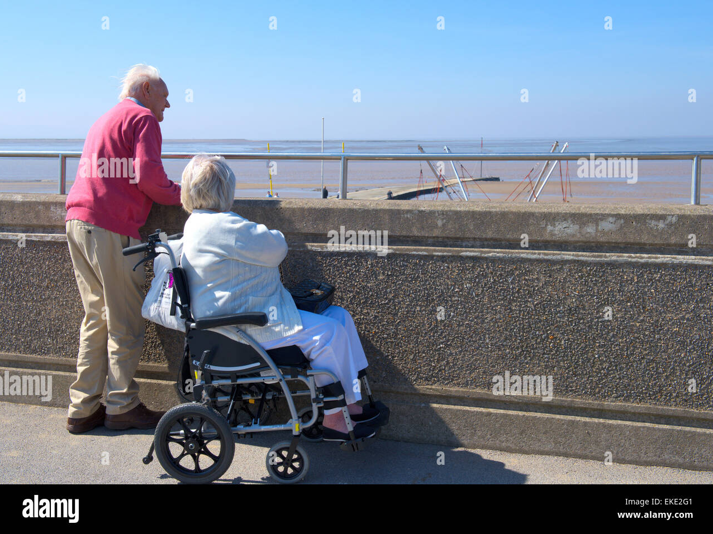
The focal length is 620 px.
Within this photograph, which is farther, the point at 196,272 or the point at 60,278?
the point at 60,278

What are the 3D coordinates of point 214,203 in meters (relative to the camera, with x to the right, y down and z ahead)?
(-0.71, -0.32, 3.11)

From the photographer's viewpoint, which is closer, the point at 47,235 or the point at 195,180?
the point at 195,180

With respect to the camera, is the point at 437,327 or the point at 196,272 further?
the point at 437,327

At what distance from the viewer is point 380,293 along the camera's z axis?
12.1ft

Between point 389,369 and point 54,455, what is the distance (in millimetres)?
2013

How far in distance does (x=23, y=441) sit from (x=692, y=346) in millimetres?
3892

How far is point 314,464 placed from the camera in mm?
3491

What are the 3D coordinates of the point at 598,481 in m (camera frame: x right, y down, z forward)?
(1.29, 1.15, 3.29)

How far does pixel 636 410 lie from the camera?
341 cm

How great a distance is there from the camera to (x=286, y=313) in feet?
10.1

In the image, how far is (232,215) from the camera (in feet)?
9.99

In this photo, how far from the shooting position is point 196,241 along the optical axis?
10.0ft

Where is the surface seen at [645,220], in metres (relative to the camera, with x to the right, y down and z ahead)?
(1.54, -0.25, 3.29)

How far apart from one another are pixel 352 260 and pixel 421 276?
423 millimetres

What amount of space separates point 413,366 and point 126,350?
1.74 m

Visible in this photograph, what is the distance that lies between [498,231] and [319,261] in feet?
3.53

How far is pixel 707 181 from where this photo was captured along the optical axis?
18512mm

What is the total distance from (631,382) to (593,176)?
119cm

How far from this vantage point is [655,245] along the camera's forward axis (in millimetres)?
3306

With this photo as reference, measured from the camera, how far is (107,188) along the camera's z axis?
3591 millimetres
